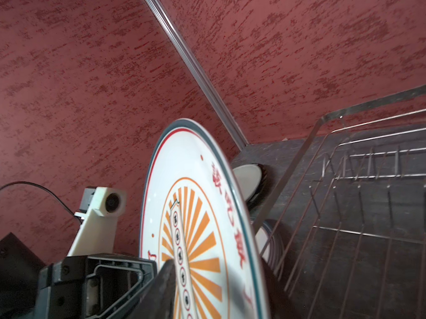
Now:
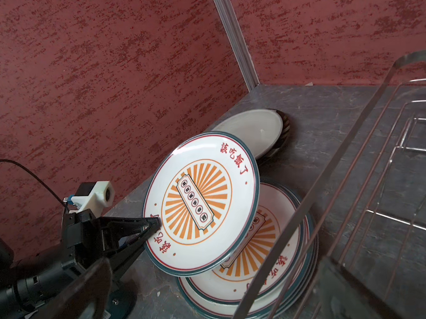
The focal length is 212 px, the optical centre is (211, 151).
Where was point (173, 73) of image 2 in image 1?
hidden
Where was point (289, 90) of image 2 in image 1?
[269, 146]
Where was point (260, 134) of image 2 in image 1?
[245, 183]
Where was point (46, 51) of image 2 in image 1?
[81, 145]
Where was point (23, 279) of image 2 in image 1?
moved
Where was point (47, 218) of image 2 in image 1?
hidden
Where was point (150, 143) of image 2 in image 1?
hidden
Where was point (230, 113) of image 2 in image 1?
hidden
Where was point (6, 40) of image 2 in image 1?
[54, 142]
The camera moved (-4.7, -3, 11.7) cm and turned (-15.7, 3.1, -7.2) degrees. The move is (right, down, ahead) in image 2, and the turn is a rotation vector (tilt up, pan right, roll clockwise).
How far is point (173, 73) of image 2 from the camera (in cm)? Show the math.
Match in image 1: hidden, so can't triangulate
Depth ≈ 65.1 cm
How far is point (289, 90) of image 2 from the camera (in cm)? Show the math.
Match in image 1: (269, 146)
Lens distortion: small
Without the rotation = (269, 146) rotated by (15.7, -3.1, 7.2) degrees = (263, 94)
Disparity in x = 263 − 289 = -26 px
Pixels from centre = 263 − 211 = 52 px
Depth = (focal length × move right − pixels from centre × move ahead) ÷ disparity = (212 × (-4.7) − 52 × 11.7) ÷ (-26) = (-996.4 − 608.4) ÷ (-26) = -1604.8 ÷ (-26) = 61.7 cm
